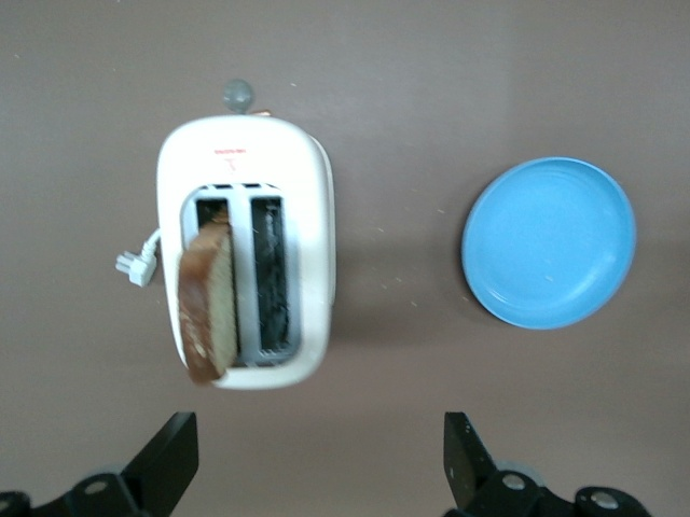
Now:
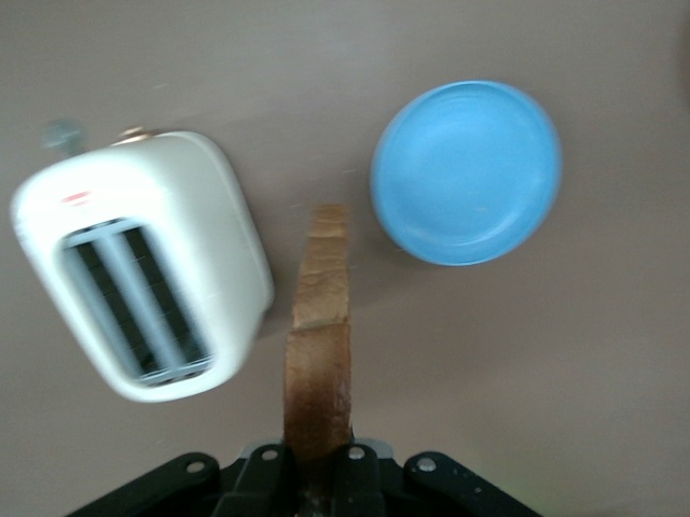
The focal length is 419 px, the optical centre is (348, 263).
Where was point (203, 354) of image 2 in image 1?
[285, 346]
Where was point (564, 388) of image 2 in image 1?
[580, 478]
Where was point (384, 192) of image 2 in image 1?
[470, 238]
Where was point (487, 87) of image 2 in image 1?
[587, 169]
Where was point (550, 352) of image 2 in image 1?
[576, 437]
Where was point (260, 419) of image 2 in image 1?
[269, 442]
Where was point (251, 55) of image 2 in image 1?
[386, 82]
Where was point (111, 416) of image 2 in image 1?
[110, 401]
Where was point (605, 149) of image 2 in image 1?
[669, 252]
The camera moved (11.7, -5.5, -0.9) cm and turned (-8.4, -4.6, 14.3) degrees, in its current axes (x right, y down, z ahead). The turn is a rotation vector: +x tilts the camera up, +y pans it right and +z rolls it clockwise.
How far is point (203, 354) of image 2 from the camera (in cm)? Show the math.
Match in image 1: (285, 346)
Lens distortion: small
Corrected for the turn = (285, 346) rotated by (8.4, 4.6, -14.3) degrees = (334, 292)
Parallax in x = 334 − 203 = 131 px
Pixels from centre = 334 − 348 = -14 px
Depth = (focal length × move right − pixels from centre × move ahead) ÷ parallax = (419 × 11.7 − (-14) × (-0.9)) ÷ 131 = (4902.3 − 12.6) ÷ 131 = 4889.7 ÷ 131 = 37.3 cm
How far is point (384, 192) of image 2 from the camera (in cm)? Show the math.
Match in image 1: (470, 238)
Lens distortion: small
Corrected for the turn = (470, 238) rotated by (8.4, 4.6, -14.3) degrees = (492, 139)
Parallax in x = 492 − 384 = 108 px
Pixels from centre = 492 − 348 = 144 px
Depth = (focal length × move right − pixels from centre × move ahead) ÷ parallax = (419 × 11.7 − 144 × (-0.9)) ÷ 108 = (4902.3 − (-129.6)) ÷ 108 = 5031.9 ÷ 108 = 46.6 cm
